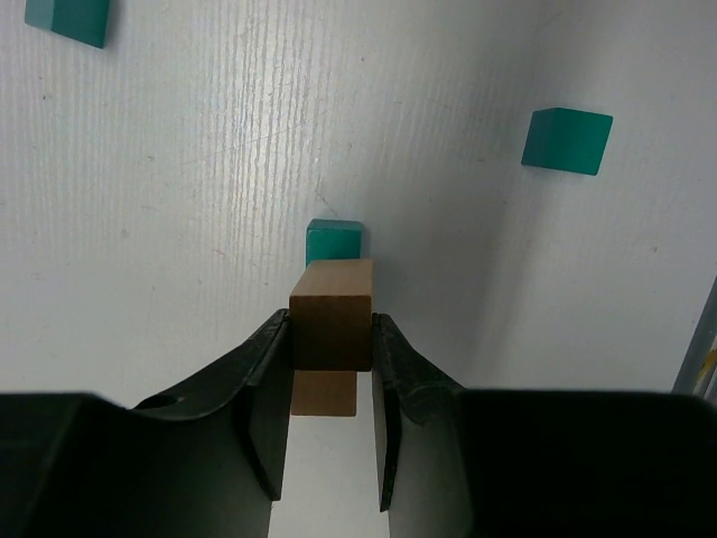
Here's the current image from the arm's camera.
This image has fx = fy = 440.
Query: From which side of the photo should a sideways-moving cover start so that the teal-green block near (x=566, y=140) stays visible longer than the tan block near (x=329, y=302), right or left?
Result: Left
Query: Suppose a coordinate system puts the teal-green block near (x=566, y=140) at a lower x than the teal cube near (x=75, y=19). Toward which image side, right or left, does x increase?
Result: Left
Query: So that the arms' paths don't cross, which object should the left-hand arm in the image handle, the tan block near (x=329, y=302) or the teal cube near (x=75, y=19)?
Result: The teal cube
